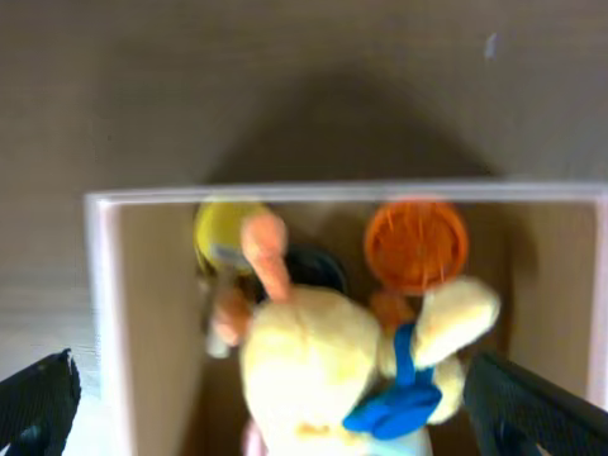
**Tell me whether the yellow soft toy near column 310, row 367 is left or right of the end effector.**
It's right for the yellow soft toy near column 310, row 367.

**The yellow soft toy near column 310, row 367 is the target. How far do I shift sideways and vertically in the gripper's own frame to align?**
Shift 1.6cm to the right and 5.5cm down.

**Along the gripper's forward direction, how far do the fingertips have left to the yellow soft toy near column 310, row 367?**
5.8cm along the approach axis.

